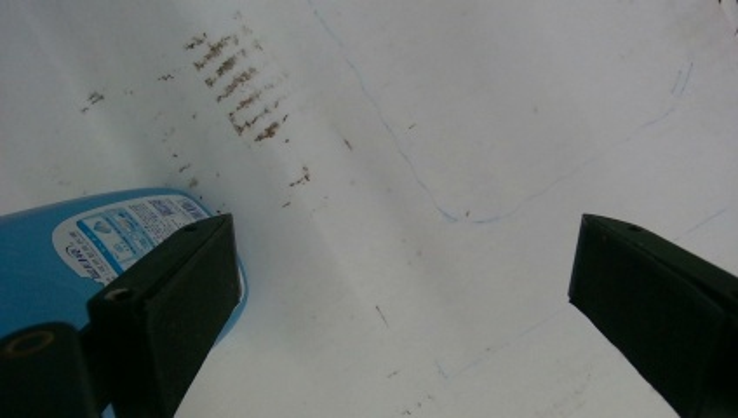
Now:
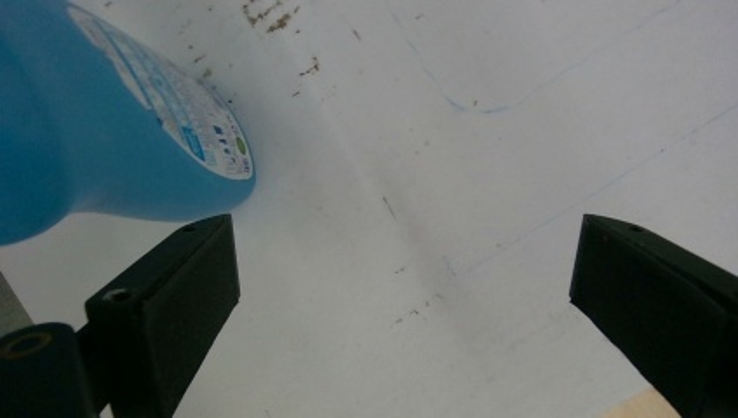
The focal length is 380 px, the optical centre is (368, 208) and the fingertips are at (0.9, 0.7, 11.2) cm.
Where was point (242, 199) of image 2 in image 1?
[235, 319]
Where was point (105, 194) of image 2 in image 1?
out of view
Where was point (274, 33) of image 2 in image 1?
[262, 143]
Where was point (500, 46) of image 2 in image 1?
[493, 157]
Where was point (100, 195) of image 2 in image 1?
out of view
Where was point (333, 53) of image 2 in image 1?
[324, 163]
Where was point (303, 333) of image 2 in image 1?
out of view
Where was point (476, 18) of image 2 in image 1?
[469, 129]
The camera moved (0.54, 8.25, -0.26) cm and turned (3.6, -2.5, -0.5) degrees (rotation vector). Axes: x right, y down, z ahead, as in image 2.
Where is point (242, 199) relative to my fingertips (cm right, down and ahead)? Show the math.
Match in image 1: (235, 319)
Lens distortion: small
Corrected for the turn = (235, 319) rotated by (-3.6, 2.5, 0.5) degrees = (250, 343)
Parallax in y = 343 − 199 = 144 px
Pixels from centre = 343 − 208 = 135 px
Depth = (focal length × move down − pixels from centre × move ahead) ÷ parallax = (380 × 8.25 − 135 × (-0.26)) ÷ 144 = (3135 − (-35.1)) ÷ 144 = 3170.1 ÷ 144 = 22.0 cm
Right of the camera = (x − centre x) × depth ÷ focal length = (242 − 368) × 22.0 ÷ 380 = -7.3 cm
Down from the camera = (y − centre y) × depth ÷ focal length = (199 − 208) × 22.0 ÷ 380 = -0.5 cm
Offset = (right, down, depth) − fingertips = (-7.3, -0.5, 22.0) − (0.9, 0.7, 11.2) = (-8.2, -1.2, 10.8) cm
Between the fingers? no
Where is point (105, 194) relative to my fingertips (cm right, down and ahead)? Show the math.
Match in image 1: out of view, so can't triangulate
Estimated depth ≈ 12.1 cm
Right of the camera = (x − centre x) × depth ÷ focal length = (105 − 368) × 12.1 ÷ 380 = -8.4 cm
Down from the camera = (y − centre y) × depth ÷ focal length = (194 − 208) × 12.1 ÷ 380 = -0.4 cm
Offset = (right, down, depth) − fingertips = (-8.4, -0.4, 12.1) − (0.9, 0.7, 11.2) = (-9.3, -1.1, 0.9) cm
Between the fingers? no
